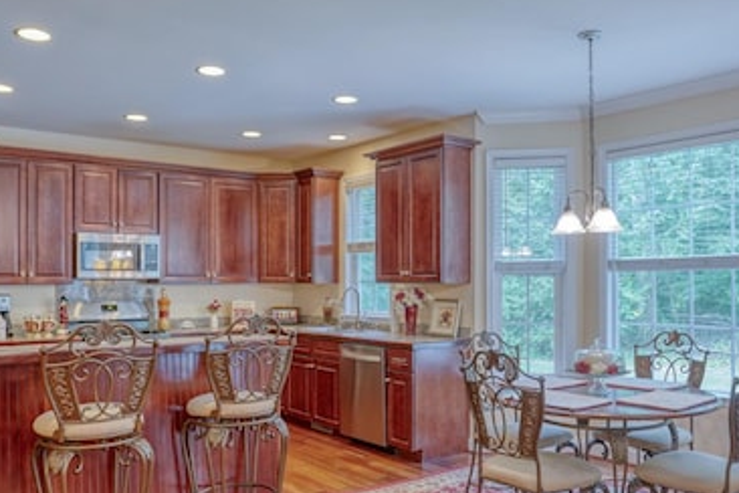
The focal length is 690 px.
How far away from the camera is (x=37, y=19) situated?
3.61 meters

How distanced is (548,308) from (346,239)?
7.68 feet

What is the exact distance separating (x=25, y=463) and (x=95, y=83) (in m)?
2.70

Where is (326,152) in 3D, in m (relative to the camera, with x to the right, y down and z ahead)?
(-0.45, -0.97, 7.27)

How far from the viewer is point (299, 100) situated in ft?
17.0

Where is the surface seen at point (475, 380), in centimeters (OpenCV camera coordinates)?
(52, 66, 335)

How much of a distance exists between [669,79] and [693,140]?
17.8 inches

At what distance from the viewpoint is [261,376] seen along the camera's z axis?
12.5 ft

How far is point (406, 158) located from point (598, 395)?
2.83 meters

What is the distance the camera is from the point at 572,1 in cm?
339

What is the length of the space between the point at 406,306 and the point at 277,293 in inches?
83.3

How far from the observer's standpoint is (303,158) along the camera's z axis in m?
7.56

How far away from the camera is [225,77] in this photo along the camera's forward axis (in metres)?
4.63

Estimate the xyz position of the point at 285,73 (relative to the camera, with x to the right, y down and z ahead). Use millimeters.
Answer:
(-542, -1112, 4543)

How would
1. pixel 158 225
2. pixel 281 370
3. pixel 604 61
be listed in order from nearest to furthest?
pixel 281 370
pixel 604 61
pixel 158 225

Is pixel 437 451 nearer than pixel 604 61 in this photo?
No

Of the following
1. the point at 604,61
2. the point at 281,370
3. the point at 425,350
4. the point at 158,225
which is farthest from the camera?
the point at 158,225

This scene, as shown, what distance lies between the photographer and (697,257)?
4722mm

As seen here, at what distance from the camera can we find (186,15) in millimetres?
3571

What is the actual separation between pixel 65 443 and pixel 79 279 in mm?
3664

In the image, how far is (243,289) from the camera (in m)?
7.33

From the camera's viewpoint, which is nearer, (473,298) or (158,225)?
(473,298)

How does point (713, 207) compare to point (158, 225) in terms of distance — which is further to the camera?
point (158, 225)
